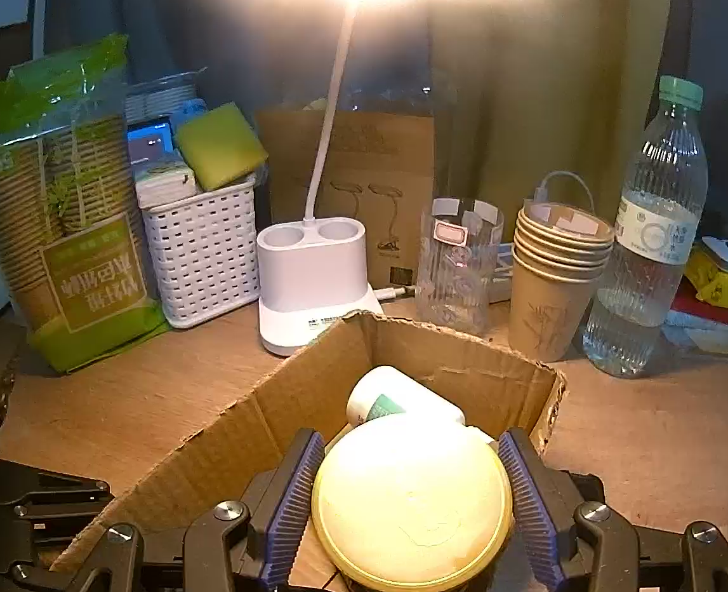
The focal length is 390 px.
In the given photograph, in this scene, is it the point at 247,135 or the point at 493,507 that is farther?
the point at 247,135

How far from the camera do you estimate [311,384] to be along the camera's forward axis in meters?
0.207

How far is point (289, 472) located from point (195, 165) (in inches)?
10.27

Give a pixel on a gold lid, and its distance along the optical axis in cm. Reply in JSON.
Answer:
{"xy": [409, 500], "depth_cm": 9.5}

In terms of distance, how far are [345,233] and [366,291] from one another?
0.182 feet

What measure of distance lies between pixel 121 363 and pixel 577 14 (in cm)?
53.7

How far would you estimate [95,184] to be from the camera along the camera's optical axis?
23.7 cm

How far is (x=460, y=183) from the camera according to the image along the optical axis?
1.396ft

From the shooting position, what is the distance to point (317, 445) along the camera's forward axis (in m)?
0.109

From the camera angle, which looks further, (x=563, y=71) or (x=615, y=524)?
(x=563, y=71)

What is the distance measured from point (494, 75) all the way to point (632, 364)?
315 millimetres

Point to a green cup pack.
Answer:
(60, 234)

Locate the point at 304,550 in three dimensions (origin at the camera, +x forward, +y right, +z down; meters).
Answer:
(0.166, -0.034, 0.126)

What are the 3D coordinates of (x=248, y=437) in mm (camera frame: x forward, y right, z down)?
(176, -58, 67)

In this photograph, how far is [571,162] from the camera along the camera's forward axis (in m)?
0.359

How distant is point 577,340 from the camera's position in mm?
301

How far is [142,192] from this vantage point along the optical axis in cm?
25.2

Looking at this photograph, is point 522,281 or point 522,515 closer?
point 522,515

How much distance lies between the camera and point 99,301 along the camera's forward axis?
0.892 feet
